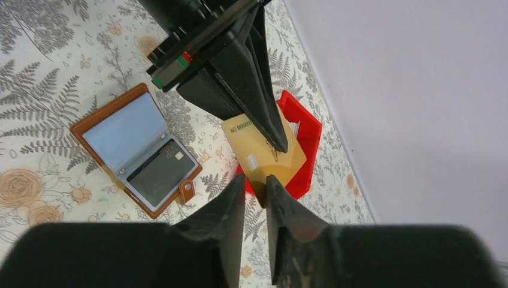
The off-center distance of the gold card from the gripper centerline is 0.2 in to the right.
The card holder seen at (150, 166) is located 9.6 in from the end effector's fingertips.
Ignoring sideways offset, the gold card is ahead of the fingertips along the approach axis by 0.8 in.
